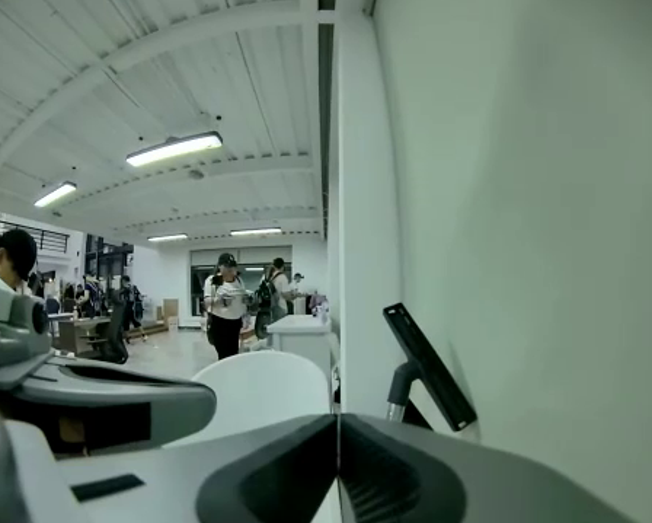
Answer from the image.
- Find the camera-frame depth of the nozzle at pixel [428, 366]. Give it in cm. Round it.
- About 33 centimeters.
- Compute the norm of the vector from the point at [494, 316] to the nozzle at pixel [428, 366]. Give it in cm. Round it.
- About 14 centimeters.
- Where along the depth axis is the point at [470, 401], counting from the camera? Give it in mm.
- About 267 millimeters.
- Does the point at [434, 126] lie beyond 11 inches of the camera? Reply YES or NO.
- YES.
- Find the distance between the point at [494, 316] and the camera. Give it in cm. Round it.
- About 25 centimeters.
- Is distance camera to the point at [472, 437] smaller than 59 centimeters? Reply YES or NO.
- YES.
